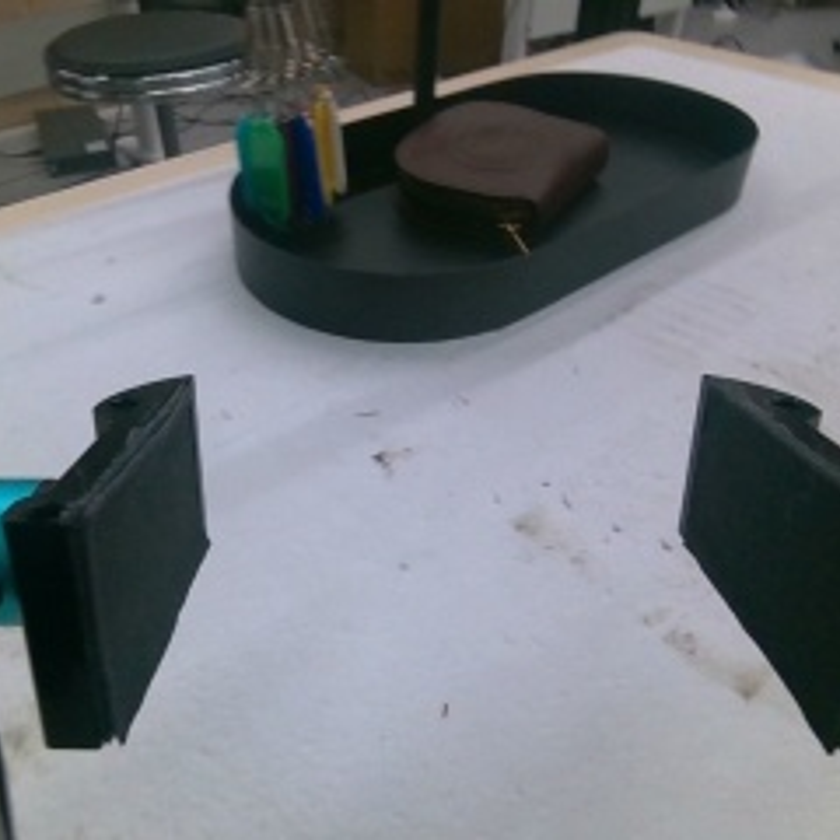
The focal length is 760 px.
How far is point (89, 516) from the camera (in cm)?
7.2
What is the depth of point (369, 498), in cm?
22.6
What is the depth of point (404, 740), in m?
0.17
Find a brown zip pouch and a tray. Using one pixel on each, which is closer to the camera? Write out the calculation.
Brown zip pouch: at (498, 162), depth ≈ 36.3 cm
Tray: at (365, 278), depth ≈ 27.6 cm
Compare the depths: 27.6 < 36.3
Closer to the camera: tray
